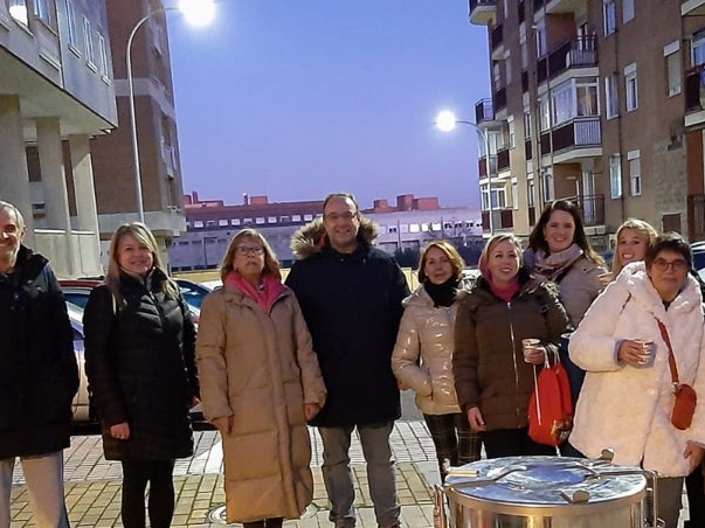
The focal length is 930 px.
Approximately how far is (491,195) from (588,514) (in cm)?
5797

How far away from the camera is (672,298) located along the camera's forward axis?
4.33 m

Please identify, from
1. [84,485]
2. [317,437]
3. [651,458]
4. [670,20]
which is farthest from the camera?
[670,20]

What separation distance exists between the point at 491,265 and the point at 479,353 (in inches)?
18.6

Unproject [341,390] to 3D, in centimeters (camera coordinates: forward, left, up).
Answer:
(525, 6, -72)

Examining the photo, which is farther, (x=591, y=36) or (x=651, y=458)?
(x=591, y=36)

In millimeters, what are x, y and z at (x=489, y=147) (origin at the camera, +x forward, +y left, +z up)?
(58807, -8665, 7286)

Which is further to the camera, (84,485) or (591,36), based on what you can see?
(591,36)

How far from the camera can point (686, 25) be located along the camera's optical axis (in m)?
29.2

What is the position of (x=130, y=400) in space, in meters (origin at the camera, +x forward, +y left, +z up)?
(4.91, 1.15, -0.71)

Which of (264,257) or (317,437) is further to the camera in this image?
(317,437)

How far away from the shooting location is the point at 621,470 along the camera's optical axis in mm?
2131

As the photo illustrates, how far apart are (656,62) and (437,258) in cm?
2888

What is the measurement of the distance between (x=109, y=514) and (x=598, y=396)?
157 inches

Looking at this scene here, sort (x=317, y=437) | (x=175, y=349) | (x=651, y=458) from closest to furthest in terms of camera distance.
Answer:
(x=651, y=458), (x=175, y=349), (x=317, y=437)

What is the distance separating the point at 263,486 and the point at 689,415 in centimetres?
223

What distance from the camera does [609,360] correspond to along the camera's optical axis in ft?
13.7

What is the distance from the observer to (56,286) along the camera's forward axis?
16.0 ft

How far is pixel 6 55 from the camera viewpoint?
66.4 ft

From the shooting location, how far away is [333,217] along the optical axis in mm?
5222

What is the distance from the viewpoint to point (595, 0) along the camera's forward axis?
3720 cm

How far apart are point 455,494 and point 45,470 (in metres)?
3.32

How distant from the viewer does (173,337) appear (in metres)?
4.99
